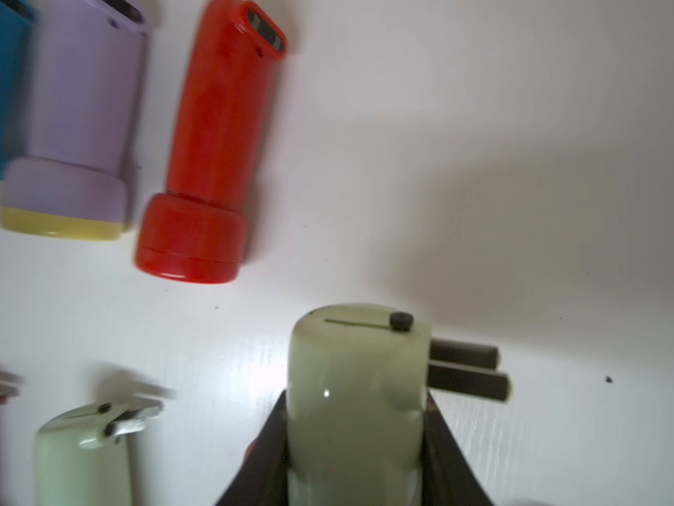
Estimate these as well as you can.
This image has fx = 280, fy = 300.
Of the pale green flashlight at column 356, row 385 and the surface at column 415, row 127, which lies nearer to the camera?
the pale green flashlight at column 356, row 385
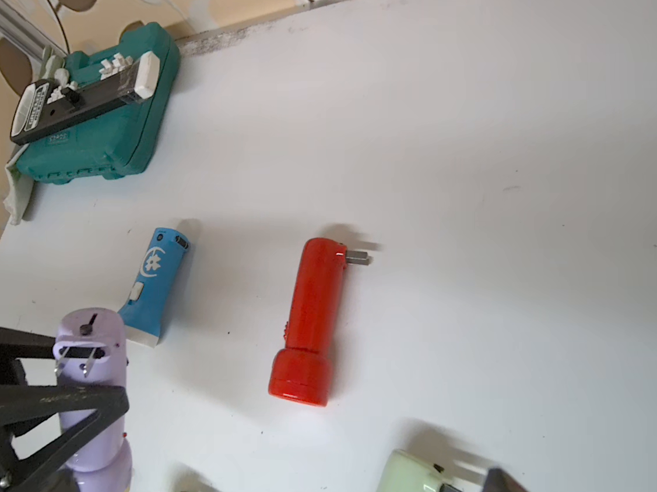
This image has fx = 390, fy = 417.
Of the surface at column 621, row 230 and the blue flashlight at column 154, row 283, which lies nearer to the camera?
the surface at column 621, row 230
